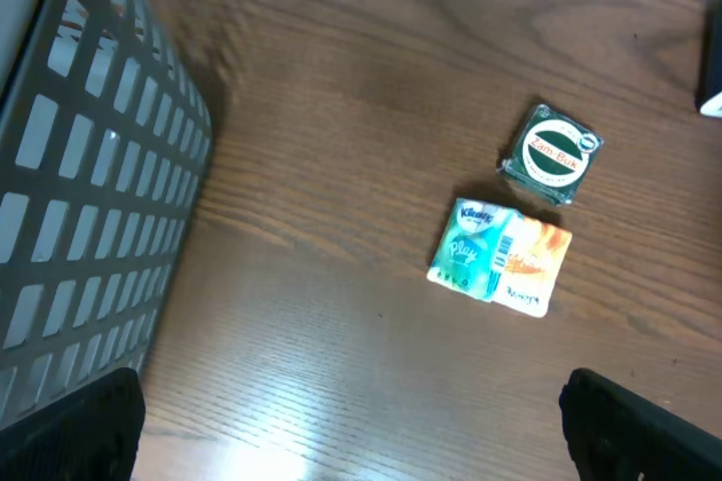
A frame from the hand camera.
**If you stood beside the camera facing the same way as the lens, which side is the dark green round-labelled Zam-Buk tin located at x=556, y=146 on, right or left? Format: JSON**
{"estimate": "right"}

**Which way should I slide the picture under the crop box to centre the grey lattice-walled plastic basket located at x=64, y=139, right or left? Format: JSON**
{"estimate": "right"}

